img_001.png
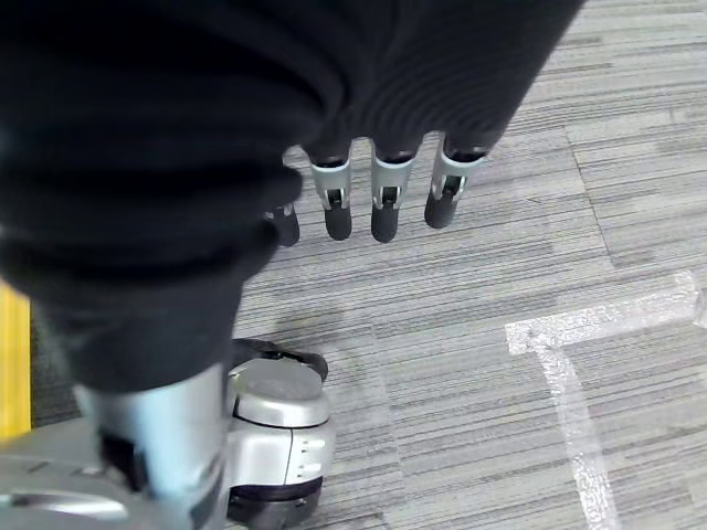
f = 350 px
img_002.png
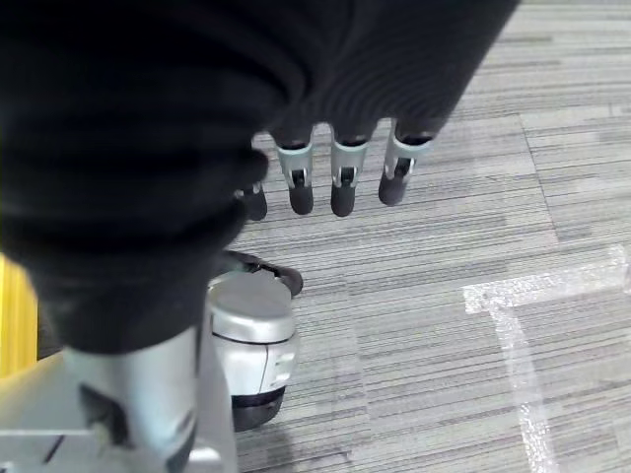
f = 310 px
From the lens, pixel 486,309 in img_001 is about sixty-one centimetres away.
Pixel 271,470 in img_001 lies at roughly twenty-nine centimetres from the camera.
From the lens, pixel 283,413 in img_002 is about fifty-five centimetres away.
